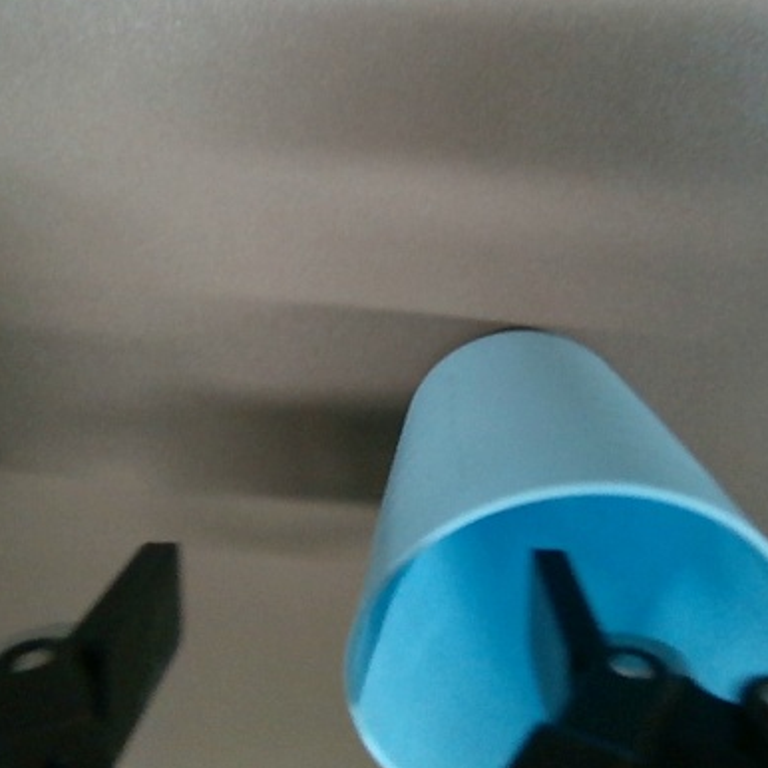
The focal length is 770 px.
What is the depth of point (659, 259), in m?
0.19
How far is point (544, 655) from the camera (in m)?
0.14
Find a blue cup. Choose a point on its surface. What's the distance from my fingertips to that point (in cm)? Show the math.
Where the fingertips would meet: pixel (353, 604), depth ≈ 16.4 cm
Blue cup: pixel (530, 452), depth ≈ 12.5 cm
Ahead = object depth - fingertip depth = 12.5 - 16.4 = -3.9 cm
Right of the fingertips ≈ 3.1 cm
Down from the fingertips ≈ -4.0 cm
Total distance = √(ahead² + right² + down²) = √((-3.9)² + 3.1² + (-4.0)²) = 6.4 cm
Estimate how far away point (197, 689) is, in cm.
24.0
